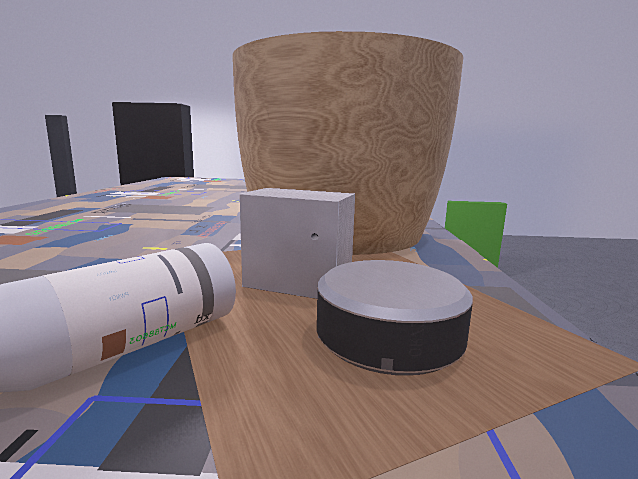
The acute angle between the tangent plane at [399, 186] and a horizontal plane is 80°.
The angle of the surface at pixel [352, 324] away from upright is 0°.
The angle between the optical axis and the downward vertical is 76°.
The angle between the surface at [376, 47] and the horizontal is 90°.
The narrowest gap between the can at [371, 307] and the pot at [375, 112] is 11 cm.
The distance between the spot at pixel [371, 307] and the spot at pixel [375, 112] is 21 cm.
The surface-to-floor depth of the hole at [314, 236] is 1 cm.
